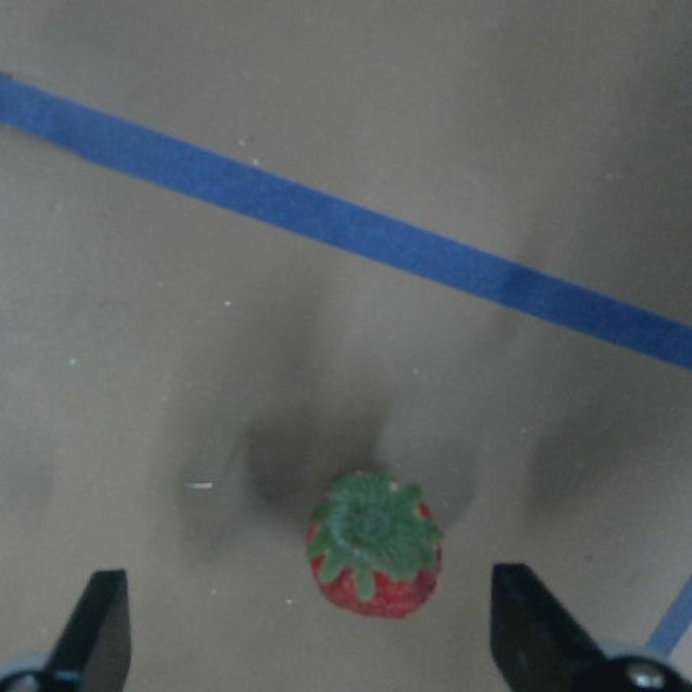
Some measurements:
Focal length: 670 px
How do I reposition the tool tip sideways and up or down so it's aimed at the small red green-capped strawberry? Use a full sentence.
Along its own axes, the gripper should go toward the small red green-capped strawberry by 0.016 m to the right and 0.014 m up.
